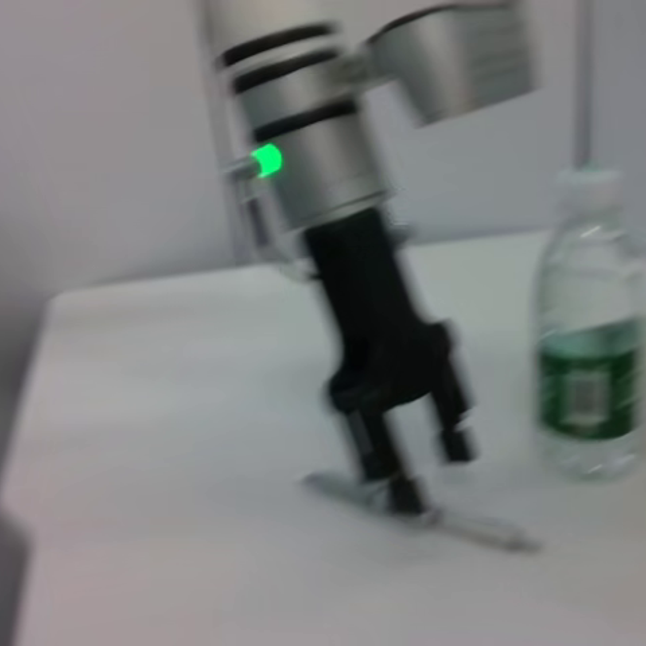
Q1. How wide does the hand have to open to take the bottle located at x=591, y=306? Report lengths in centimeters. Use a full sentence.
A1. The real width of the bottle located at x=591, y=306 is roughly 5.7 cm.

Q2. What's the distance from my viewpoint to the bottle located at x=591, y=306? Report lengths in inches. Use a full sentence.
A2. The camera is separated from the bottle located at x=591, y=306 by 17.2 in.

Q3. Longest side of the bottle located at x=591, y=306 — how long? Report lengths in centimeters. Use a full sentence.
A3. The true length of the bottle located at x=591, y=306, not its pixel size, is 17.9 cm.

